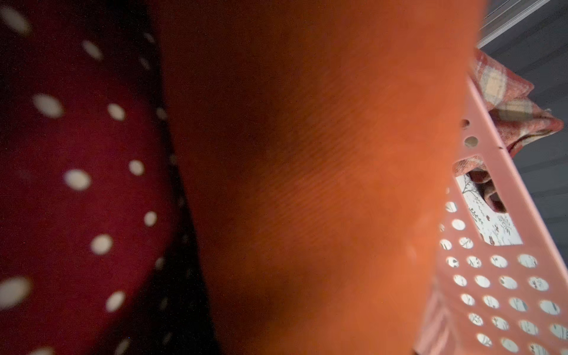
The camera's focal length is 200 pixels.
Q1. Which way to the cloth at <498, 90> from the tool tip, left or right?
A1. right

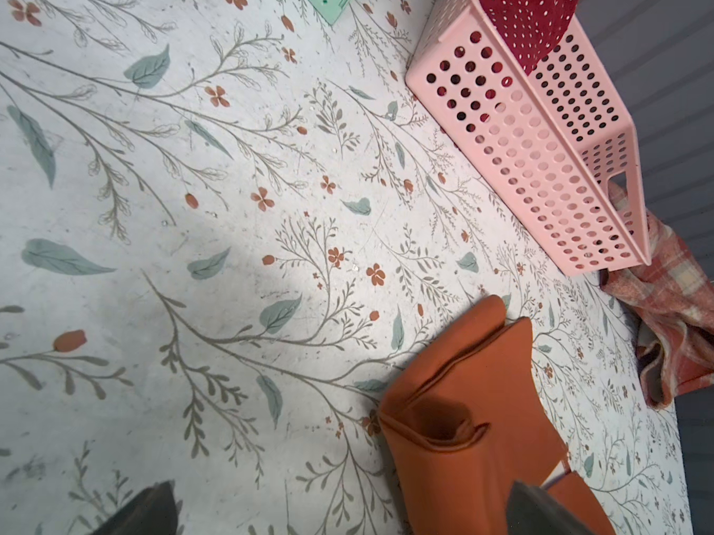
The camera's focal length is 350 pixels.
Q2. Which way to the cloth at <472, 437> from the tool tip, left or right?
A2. right

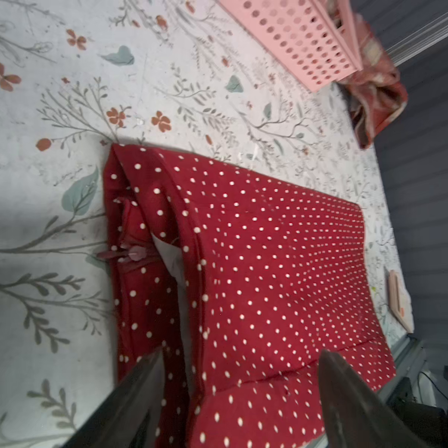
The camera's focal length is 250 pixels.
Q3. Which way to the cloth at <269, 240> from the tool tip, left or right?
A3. right

